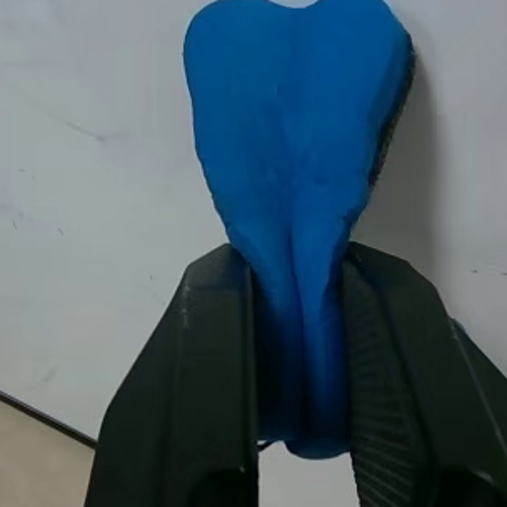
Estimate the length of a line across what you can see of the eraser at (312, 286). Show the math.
Actual span ≈ 6.7 cm
Edges: (296, 7), (323, 458)
Span in pixels = √((323 − 296)² + (458 − 7)²) = 452 px
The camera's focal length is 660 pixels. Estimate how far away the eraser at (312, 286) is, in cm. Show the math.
Depth = focal length × actual span ÷ span in pixels = 660 × 6.7 ÷ 452 = 9.8 cm
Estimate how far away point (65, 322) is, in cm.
18.2
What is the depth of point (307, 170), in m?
0.096
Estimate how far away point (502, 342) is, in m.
0.125
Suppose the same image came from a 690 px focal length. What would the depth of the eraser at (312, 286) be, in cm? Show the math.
Depth = focal length × actual span ÷ span in pixels = 690 × 6.7 ÷ 452 = 10.2 cm
